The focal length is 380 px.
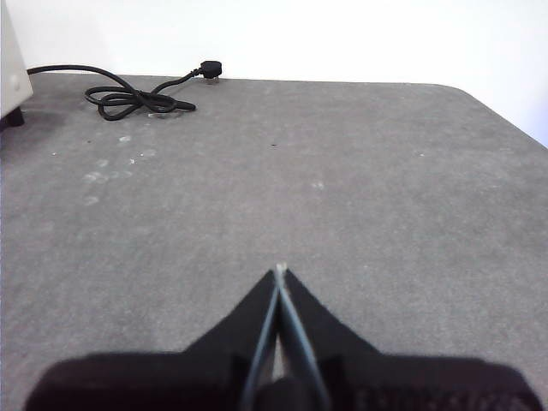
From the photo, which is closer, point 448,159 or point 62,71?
point 448,159

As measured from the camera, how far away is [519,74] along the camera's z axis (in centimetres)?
74.1

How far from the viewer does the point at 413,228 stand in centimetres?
35.9

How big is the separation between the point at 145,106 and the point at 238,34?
0.739ft

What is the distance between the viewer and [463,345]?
256 mm

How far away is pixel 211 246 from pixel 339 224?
0.119 meters

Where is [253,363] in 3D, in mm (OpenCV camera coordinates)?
(-6, 32, 77)

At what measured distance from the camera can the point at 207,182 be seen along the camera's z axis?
404 mm

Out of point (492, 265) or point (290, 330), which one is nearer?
point (290, 330)

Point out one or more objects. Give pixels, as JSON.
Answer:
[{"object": "coiled black cord", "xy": [128, 96]}]

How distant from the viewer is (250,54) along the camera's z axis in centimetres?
69.7

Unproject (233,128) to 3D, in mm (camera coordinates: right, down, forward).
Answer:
(-65, -105, 529)

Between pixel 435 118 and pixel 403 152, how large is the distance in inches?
6.04

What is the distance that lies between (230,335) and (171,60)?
0.698 m

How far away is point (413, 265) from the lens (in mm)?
318

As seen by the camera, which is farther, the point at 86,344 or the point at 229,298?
the point at 229,298

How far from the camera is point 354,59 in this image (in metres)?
0.715

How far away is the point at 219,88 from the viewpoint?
66.5 centimetres
